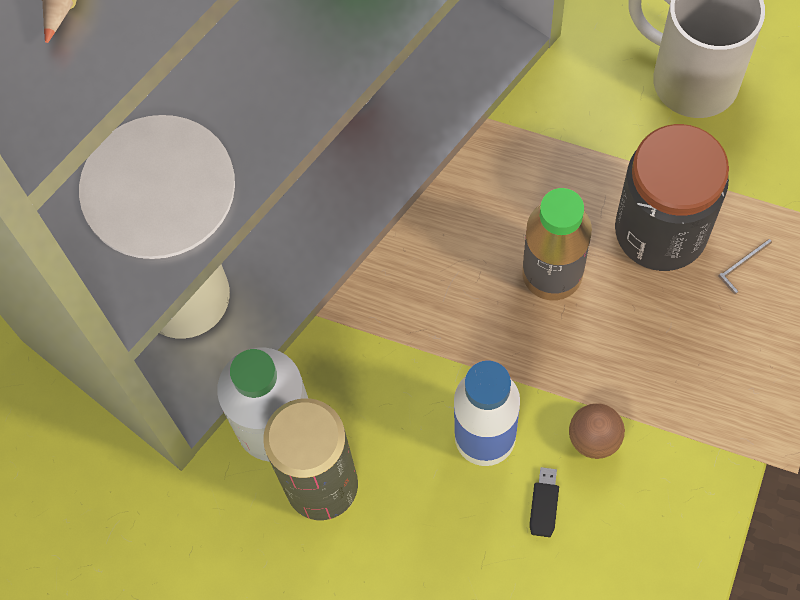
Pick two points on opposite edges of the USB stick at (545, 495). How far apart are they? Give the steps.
Physical size ≈ 4.9 cm
Edges: (541, 535), (548, 468)
Apparent size = √((548 - 541)² + (535 - 468)²) = 67 px
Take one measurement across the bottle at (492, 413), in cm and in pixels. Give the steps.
Physical size ≈ 4.3 cm
Edges: (454, 413), (518, 413)
Apparent size = 518 - 454 = 64 px
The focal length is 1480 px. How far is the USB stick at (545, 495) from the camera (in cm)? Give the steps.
Depth = focal length × physical size / apparent size = 1480 × 4.9 / 67 = 108.2 cm
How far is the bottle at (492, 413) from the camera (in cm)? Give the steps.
Depth = focal length × physical size / apparent size = 1480 × 4.3 / 64 = 99.4 cm
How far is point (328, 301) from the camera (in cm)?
112.9
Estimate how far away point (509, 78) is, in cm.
117.5
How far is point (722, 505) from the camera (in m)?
1.061
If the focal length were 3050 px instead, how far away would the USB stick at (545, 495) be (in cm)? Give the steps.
Depth = focal length × physical size / apparent size = 3050 × 4.9 / 67 = 223.1 cm
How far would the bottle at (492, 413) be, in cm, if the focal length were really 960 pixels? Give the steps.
Depth = focal length × physical size / apparent size = 960 × 4.3 / 64 = 64.5 cm
